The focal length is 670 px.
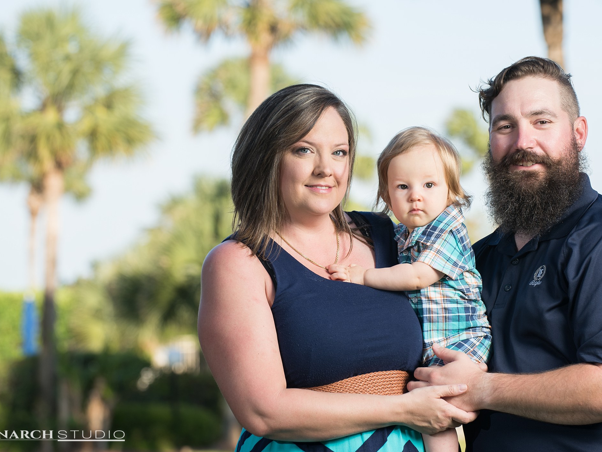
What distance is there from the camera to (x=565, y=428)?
229 centimetres

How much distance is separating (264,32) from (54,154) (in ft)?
18.9

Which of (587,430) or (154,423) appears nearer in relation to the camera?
(587,430)

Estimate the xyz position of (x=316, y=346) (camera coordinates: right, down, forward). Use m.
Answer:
(0.06, 0.43, 2.40)

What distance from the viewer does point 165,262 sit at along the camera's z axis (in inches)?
524

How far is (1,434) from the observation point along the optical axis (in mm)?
14100

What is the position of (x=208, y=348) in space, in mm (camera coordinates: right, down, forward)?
(-334, 442, 2440)

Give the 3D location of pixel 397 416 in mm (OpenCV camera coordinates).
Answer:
(347, 681, 2375)

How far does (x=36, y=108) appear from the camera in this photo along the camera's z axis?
15.3 metres

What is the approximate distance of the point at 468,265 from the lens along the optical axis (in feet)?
8.92

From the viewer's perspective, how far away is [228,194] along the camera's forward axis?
1335 cm

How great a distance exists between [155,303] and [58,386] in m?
3.40

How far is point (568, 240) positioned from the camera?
2.35 metres

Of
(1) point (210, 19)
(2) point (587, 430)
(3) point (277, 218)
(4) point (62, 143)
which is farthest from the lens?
(4) point (62, 143)

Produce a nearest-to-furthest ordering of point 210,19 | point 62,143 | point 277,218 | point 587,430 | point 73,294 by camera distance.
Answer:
point 587,430
point 277,218
point 210,19
point 62,143
point 73,294

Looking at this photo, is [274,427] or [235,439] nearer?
[274,427]

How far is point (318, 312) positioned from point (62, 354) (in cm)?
1384

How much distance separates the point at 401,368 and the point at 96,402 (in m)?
13.1

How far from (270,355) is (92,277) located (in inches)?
771

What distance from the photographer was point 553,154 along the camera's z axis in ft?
8.58

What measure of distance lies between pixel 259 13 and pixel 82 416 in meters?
9.16

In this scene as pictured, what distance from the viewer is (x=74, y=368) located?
46.2 feet
